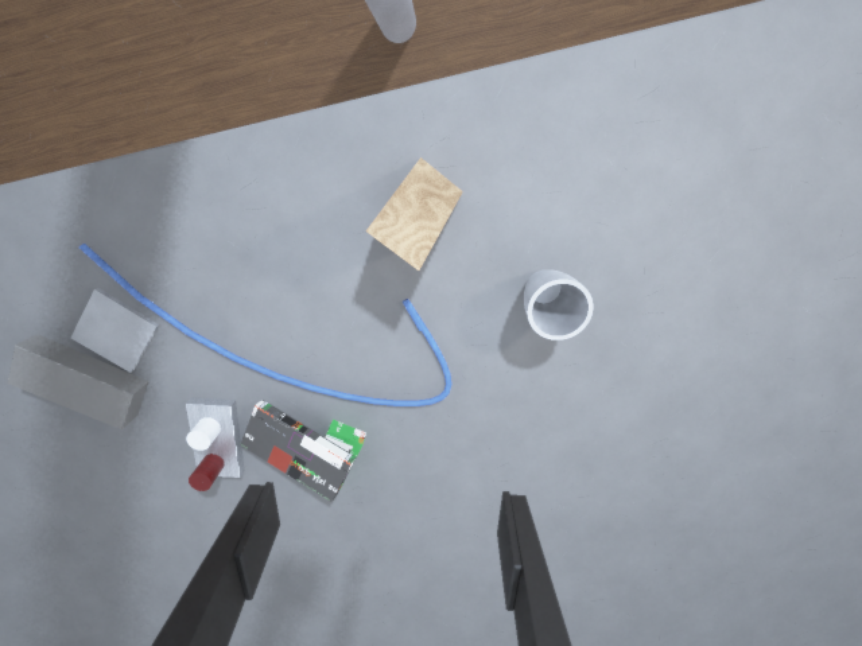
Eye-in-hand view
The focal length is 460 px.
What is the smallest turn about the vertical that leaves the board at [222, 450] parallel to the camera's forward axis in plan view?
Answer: 0°
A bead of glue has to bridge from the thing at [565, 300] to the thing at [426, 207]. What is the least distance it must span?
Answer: 91 millimeters
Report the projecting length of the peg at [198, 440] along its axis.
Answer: 24 millimeters
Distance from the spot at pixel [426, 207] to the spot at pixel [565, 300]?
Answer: 158 millimeters
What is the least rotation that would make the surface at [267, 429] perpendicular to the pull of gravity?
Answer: 15°
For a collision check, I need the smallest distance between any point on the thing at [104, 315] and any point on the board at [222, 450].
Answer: 64 millimeters
